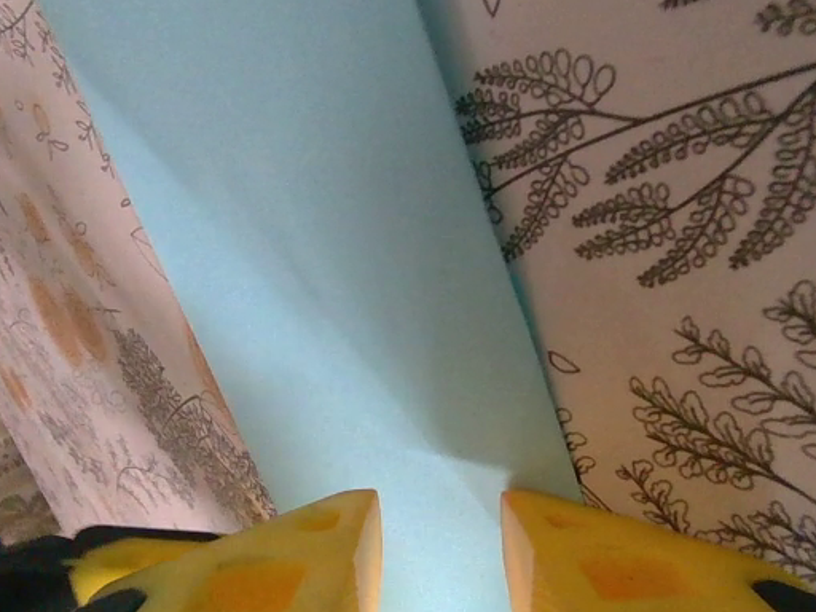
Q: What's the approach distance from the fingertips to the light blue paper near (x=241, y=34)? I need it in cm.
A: 2.4 cm.
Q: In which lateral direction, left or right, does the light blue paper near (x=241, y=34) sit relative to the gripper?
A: Left.
